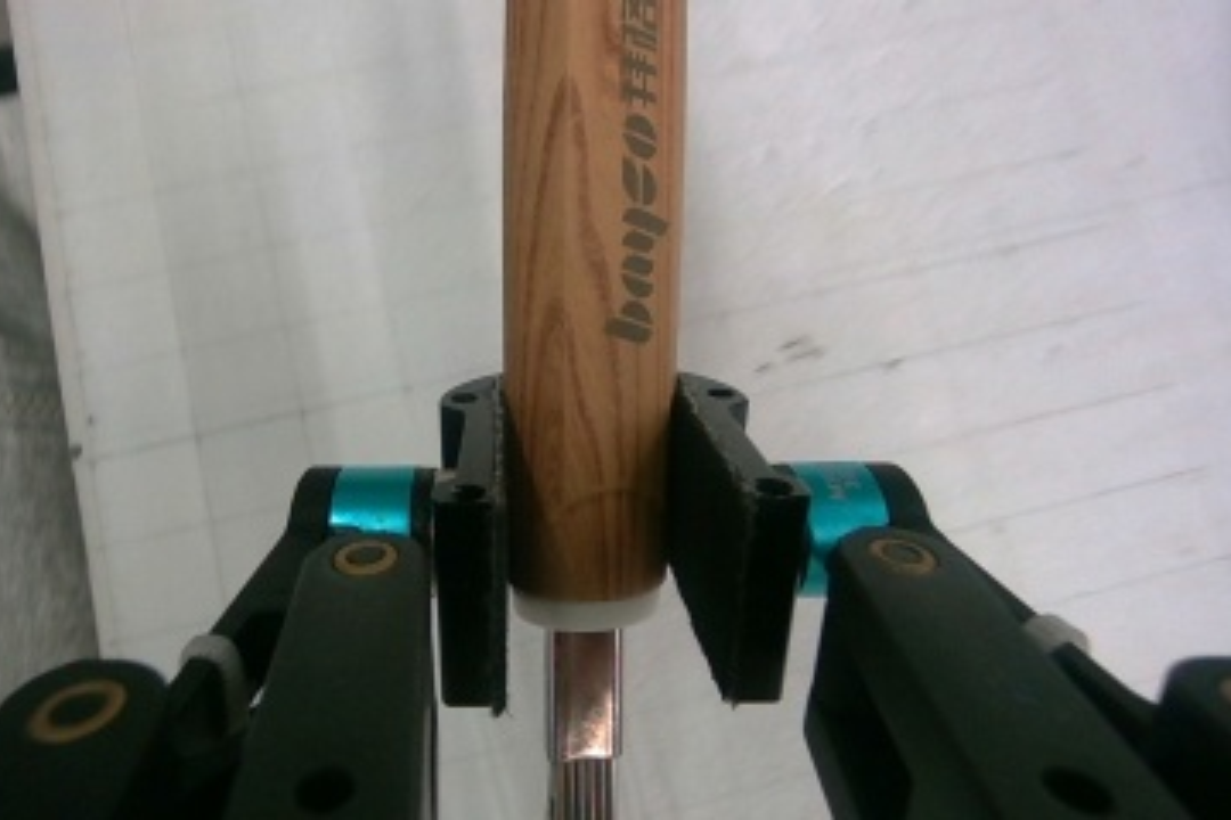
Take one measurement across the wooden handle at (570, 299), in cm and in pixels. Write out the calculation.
True span ≈ 2.1 cm
Opposite edges: (508, 299), (676, 301)
Apparent span = √((676 - 508)² + (301 - 299)²) = 168 px
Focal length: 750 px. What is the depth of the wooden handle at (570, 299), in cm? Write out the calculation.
Distance = focal length × true span / apparent span = 750 × 2.1 / 168 = 9.4 cm
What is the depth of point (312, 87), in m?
0.18
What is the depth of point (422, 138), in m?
0.17
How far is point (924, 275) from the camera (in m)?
0.17
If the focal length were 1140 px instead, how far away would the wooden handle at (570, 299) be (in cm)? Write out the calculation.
Distance = focal length × true span / apparent span = 1140 × 2.1 / 168 = 14.2 cm
